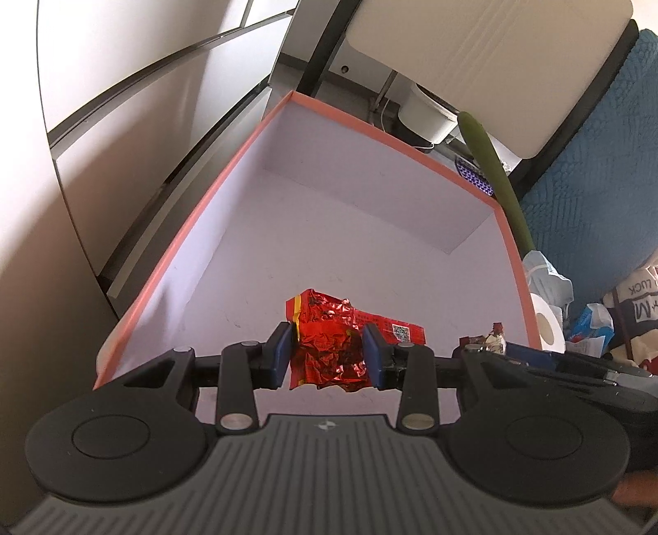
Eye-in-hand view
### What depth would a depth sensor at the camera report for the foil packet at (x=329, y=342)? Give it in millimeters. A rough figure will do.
144 millimeters

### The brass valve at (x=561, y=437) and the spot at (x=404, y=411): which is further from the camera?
not in this picture

